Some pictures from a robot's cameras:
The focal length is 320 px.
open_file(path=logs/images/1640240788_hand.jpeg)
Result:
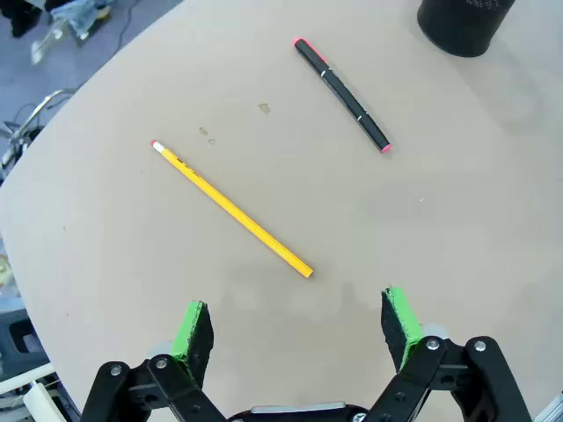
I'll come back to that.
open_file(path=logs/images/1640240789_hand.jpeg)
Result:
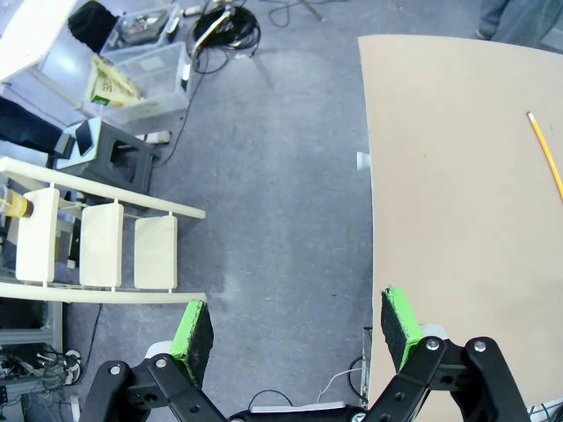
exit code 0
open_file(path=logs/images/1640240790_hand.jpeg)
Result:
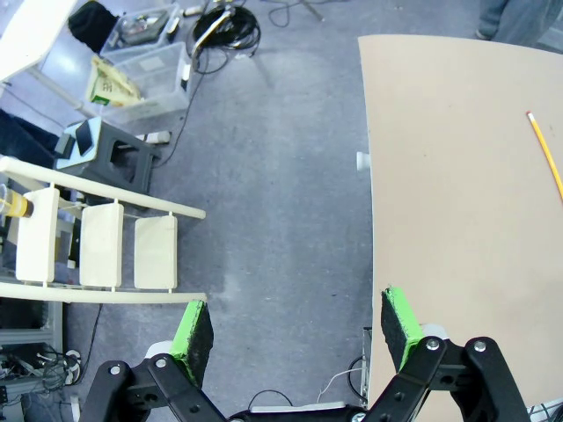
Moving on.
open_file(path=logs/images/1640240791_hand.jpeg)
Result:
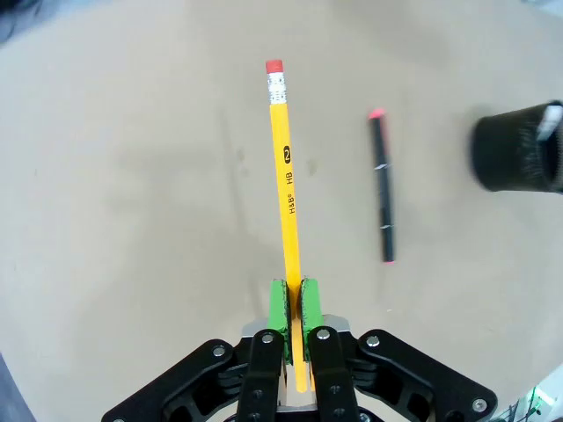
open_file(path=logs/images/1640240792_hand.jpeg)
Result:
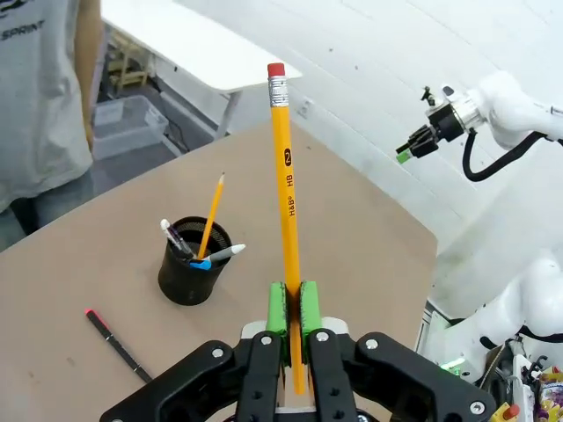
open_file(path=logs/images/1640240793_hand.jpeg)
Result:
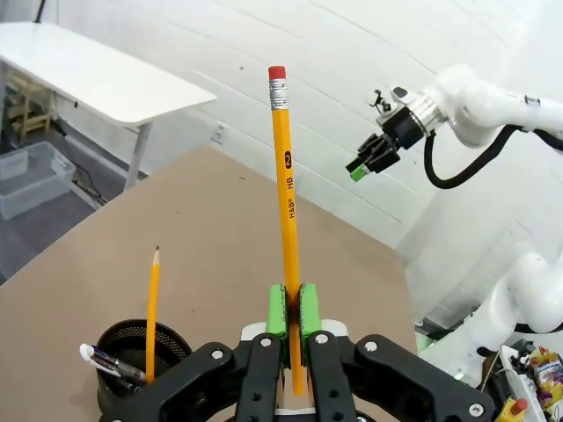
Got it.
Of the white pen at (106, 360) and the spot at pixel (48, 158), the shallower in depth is the white pen at (106, 360).
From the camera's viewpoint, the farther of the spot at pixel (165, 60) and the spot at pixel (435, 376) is the spot at pixel (165, 60).
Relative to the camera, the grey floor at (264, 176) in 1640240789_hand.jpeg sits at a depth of 138.9cm.
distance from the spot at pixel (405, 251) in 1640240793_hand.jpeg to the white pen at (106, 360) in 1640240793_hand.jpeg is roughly 184.7cm
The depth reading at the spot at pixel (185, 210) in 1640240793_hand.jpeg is 53.0cm.
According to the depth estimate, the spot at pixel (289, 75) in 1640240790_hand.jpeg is 149.2cm from the camera.
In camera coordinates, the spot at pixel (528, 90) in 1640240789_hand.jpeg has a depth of 38.6cm.
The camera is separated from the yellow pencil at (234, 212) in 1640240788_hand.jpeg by 25.8cm.
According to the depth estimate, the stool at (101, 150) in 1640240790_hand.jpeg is 116.8cm from the camera.
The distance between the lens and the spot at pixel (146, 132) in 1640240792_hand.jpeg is 186.0cm.
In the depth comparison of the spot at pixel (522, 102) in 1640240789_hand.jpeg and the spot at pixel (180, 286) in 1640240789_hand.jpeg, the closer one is the spot at pixel (522, 102) in 1640240789_hand.jpeg.
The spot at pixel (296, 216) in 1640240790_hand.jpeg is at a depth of 131.3cm.
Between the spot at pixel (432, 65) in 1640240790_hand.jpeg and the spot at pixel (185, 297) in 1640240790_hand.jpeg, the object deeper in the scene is the spot at pixel (185, 297) in 1640240790_hand.jpeg.
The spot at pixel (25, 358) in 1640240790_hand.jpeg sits 122.6cm from the camera.
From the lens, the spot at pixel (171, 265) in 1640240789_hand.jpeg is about 120.2cm away.
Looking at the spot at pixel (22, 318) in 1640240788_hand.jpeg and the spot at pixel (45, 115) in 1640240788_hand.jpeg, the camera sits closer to the spot at pixel (22, 318) in 1640240788_hand.jpeg.
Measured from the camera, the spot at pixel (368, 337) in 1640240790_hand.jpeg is 111.1cm away.
